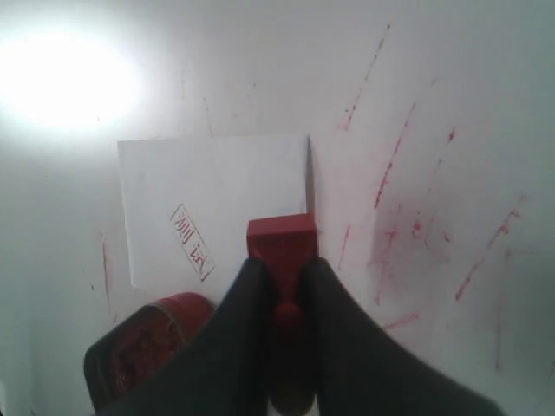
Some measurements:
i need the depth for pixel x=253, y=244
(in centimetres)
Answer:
About 11.4 cm.
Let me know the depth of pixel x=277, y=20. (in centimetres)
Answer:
Close to 17.4 cm.
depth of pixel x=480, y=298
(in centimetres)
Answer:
Roughly 13.2 cm.
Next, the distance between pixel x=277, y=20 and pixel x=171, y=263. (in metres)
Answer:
It comes to 0.137 m.
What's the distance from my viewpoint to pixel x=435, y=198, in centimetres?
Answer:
13.8 cm from the camera.
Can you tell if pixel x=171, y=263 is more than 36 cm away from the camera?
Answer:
No.
